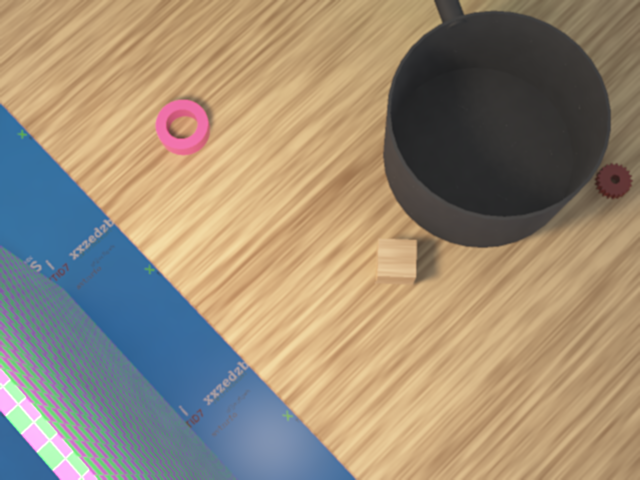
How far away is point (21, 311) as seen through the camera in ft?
3.524

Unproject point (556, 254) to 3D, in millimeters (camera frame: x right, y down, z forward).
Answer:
(233, 14, 906)

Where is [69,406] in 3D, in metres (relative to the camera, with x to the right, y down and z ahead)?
(-0.232, 0.154, 0.851)

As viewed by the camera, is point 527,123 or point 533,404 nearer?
point 533,404

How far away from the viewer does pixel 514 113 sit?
3.079ft

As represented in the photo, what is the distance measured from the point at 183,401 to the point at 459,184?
38.56 inches

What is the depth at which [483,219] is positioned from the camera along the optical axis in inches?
31.50

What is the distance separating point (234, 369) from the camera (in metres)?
1.753

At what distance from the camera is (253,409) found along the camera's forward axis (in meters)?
1.734

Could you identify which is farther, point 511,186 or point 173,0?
point 173,0

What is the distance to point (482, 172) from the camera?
92.3cm

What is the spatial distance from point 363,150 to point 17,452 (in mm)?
1108

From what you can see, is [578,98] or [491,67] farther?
[491,67]

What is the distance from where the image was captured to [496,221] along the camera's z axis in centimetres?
80.3

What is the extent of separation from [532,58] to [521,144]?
0.283ft

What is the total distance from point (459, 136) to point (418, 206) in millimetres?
115

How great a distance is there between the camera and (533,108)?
3.083 ft
